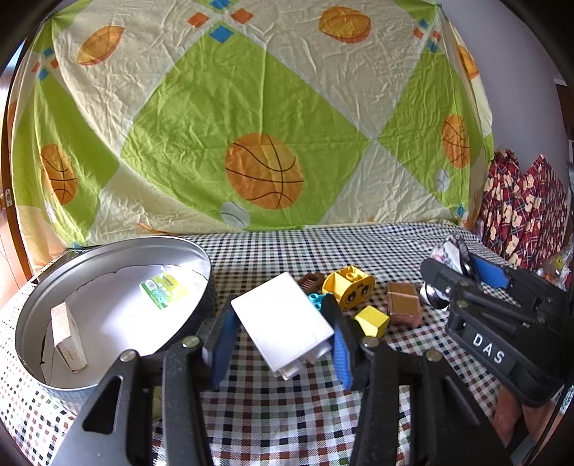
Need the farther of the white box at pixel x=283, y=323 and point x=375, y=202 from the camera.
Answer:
point x=375, y=202
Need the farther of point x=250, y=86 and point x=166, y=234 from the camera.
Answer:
point x=166, y=234
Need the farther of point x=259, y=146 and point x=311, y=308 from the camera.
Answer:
point x=259, y=146
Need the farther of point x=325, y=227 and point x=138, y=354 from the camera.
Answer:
point x=325, y=227
